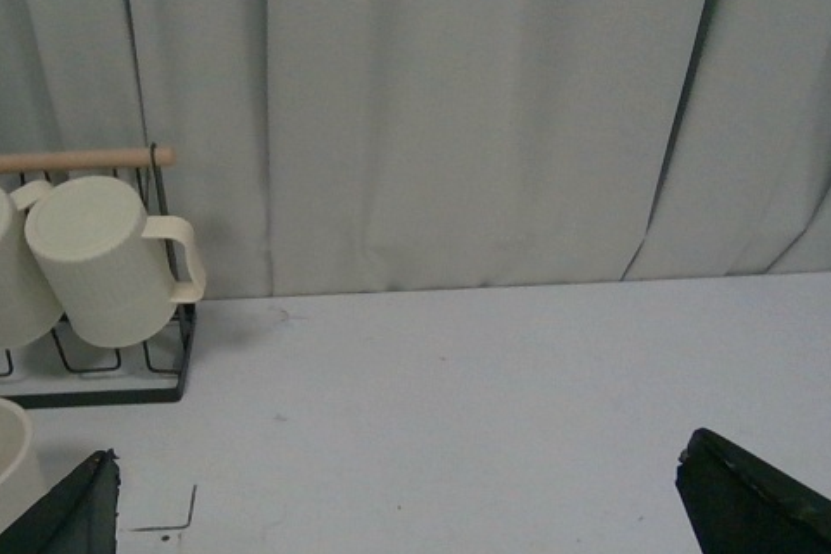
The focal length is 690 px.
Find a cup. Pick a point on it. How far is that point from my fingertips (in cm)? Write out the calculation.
Where the fingertips would meet: pixel (369, 454), depth: about 10.0 cm
Cup: pixel (94, 239), depth: about 42.2 cm
Forward = object depth - fingertip depth = 42.2 - 10.0 = 32.2 cm
Right of the fingertips: about -14.3 cm
Down from the fingertips: about -6.0 cm
Total distance = sqrt(forward^2 + right^2 + down^2) = sqrt(32.2^2 + (-14.3)^2 + (-6.0)^2) = 35.7 cm
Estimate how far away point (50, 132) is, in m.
0.538
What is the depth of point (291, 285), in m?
0.638
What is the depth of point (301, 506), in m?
0.430
